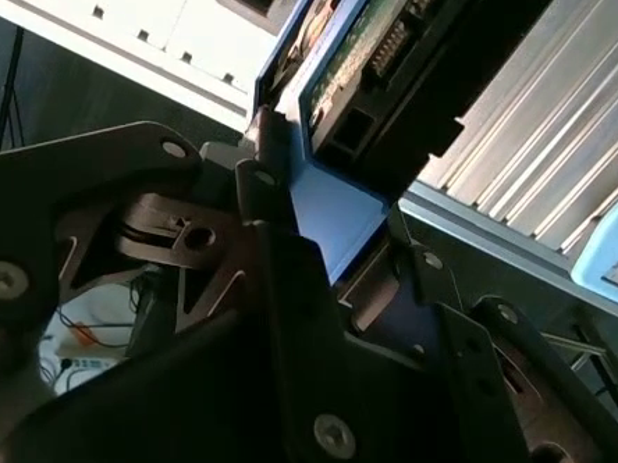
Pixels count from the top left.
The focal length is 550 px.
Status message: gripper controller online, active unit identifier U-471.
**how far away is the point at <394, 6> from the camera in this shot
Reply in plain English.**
The distance from the camera to the point at <394, 6> is 11.9 cm.

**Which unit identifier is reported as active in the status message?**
U-471

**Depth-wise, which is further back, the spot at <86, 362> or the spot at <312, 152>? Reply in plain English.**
Between the spot at <86, 362> and the spot at <312, 152>, the one lying at greater depth is the spot at <86, 362>.

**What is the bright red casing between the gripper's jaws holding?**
The casing between the jaws is blue rather than red, and it holds a circuit board.

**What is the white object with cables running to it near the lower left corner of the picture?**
It appears to be a power strip.

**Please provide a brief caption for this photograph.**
A dark mechanical gripper reaches towards an open electronic device.

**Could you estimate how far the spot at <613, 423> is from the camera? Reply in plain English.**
Along the camera's viewing axis, the spot at <613, 423> is 10.6 cm out.

